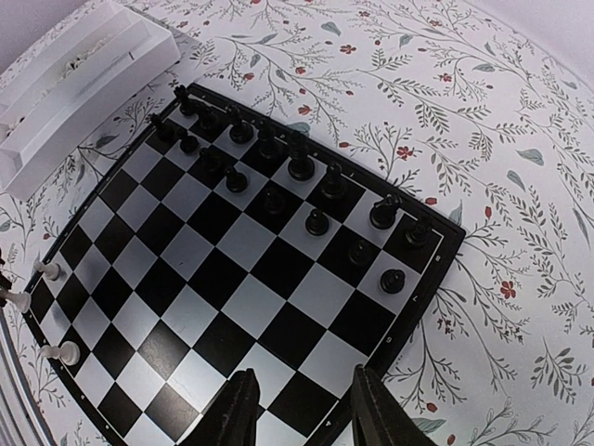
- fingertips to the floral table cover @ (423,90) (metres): right 0.121; up 0.085; forward 0.238
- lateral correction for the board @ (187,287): left
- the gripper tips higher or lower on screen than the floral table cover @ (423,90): lower
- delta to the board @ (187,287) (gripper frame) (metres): left 0.078; down 0.042; forward 0.105
